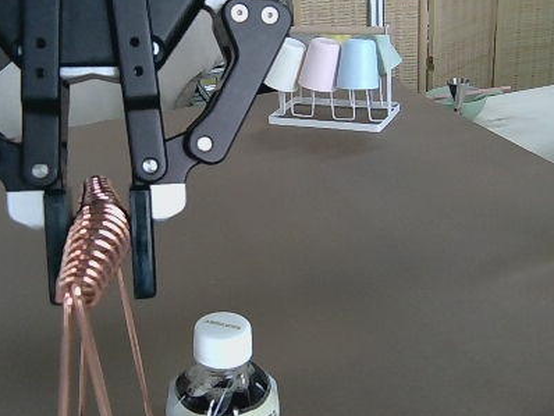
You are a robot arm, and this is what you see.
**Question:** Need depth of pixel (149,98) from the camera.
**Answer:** Approximately 0.20 meters.

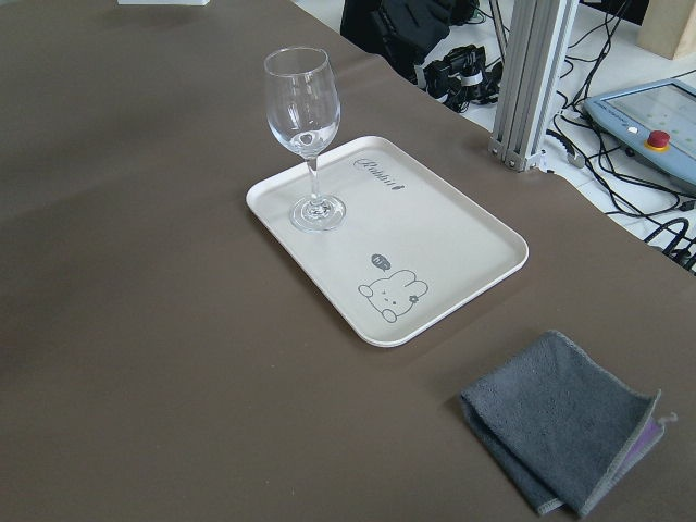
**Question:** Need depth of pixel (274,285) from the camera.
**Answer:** Approximately 0.55 meters.

